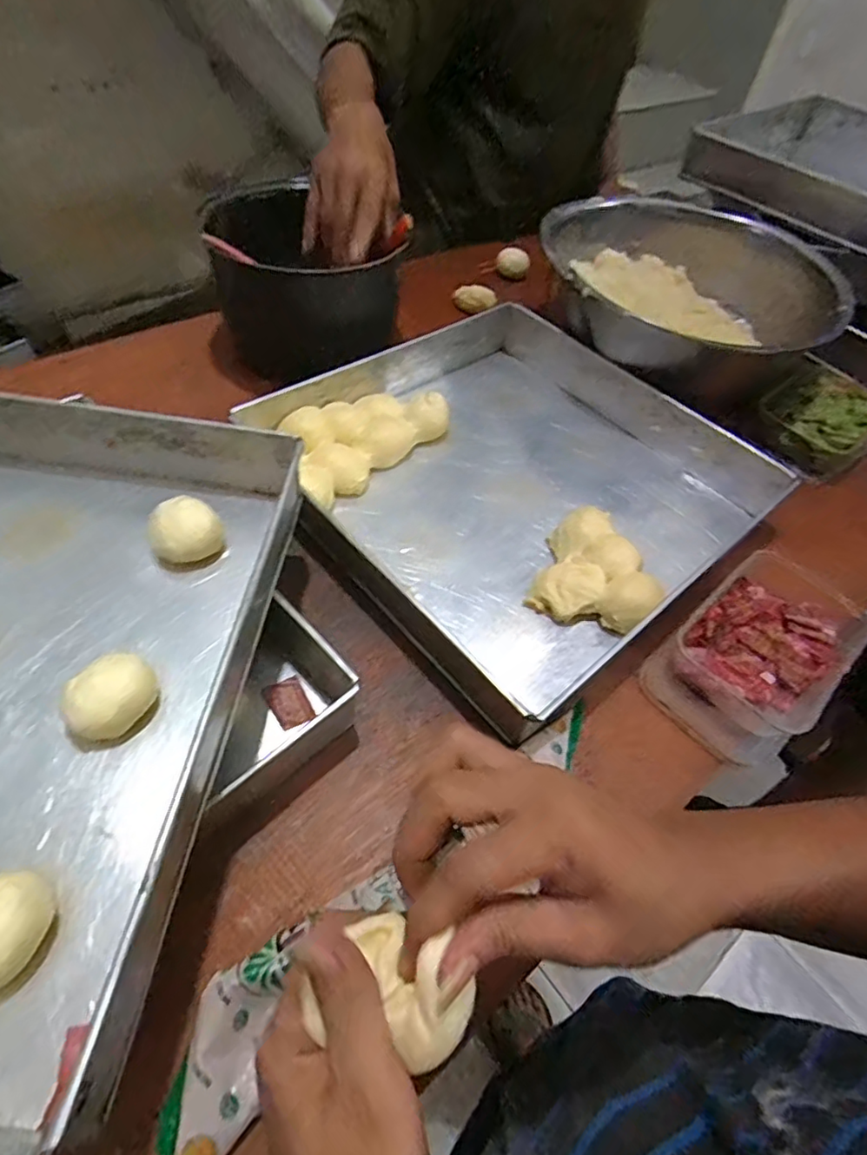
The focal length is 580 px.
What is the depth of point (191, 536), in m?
0.417
